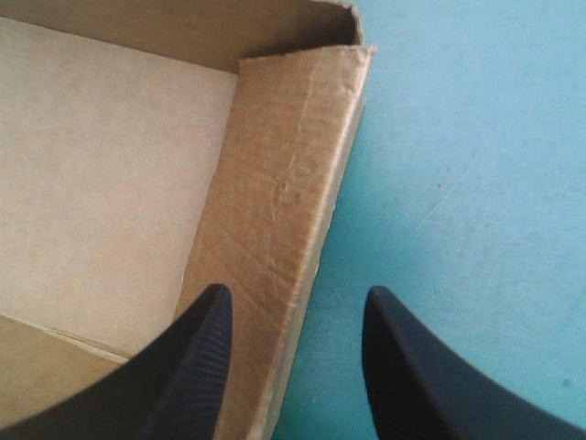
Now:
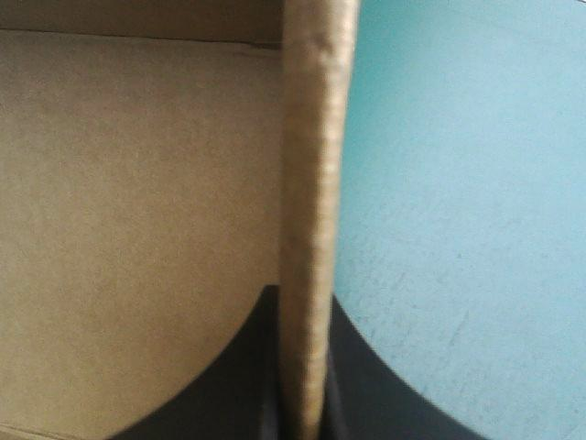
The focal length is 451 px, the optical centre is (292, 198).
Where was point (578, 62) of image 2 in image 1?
out of view
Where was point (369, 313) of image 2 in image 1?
[203, 126]
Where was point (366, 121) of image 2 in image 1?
out of view
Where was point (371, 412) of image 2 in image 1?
on the gripper
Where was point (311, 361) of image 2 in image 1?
moved
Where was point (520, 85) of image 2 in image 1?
out of view
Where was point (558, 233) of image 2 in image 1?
out of view
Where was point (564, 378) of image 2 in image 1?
[425, 150]
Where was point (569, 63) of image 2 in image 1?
out of view
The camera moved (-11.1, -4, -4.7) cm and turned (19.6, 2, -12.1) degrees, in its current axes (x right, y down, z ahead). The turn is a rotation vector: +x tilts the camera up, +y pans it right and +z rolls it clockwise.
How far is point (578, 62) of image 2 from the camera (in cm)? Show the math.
Same point in image 1: out of view, so can't triangulate
Depth ≈ 35.8 cm
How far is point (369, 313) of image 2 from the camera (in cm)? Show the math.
Same point in image 1: (203, 126)
Lens distortion: small
With the camera's turn undone = (203, 126) rotated by (-19.6, -2, 12.1) degrees = (188, 262)
Shift in x = 188 − 369 = -181 px
Pixels from centre = 188 − 292 = -104 px
Depth = (focal length × move right − pixels from centre × move ahead) / shift = (451 × (-11.1) − (-104) × (-4.7)) / (-181) = (-5006.1 − 488.8) / (-181) = -5494.9 / (-181) = 30.4 cm
